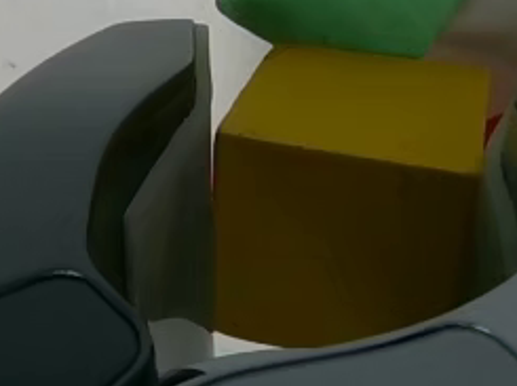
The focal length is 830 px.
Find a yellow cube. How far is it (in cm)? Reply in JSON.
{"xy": [349, 152], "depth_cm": 11.5}
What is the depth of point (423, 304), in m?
0.118
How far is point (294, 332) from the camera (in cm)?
12.6
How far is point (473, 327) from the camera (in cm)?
6.5
